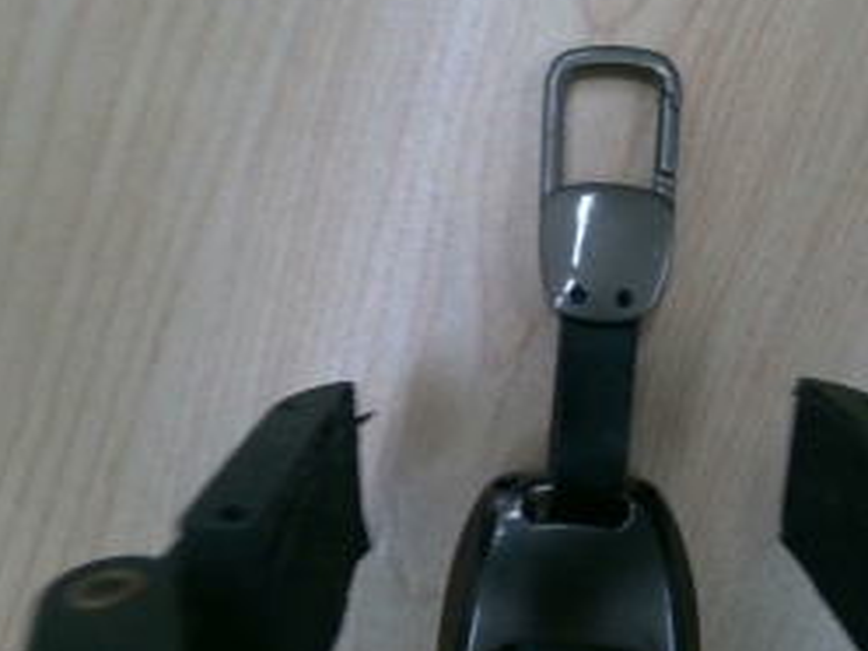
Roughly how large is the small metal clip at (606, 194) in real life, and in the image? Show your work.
Real span ≈ 4.3 cm
Endpoints: (600, 320), (615, 48)
Apparent span = √((615 − 600)² + (320 − 48)²) = 272 px
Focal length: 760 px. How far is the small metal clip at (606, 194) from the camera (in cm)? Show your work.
Distance from the camera = focal length × real span ÷ apparent span = 760 × 4.3 ÷ 272 = 12.0 cm
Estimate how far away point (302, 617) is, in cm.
7.7
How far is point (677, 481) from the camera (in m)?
0.126
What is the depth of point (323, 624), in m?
0.084
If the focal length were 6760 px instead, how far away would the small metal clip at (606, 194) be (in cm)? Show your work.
Distance from the camera = focal length × real span ÷ apparent span = 6760 × 4.3 ÷ 272 = 106.9 cm
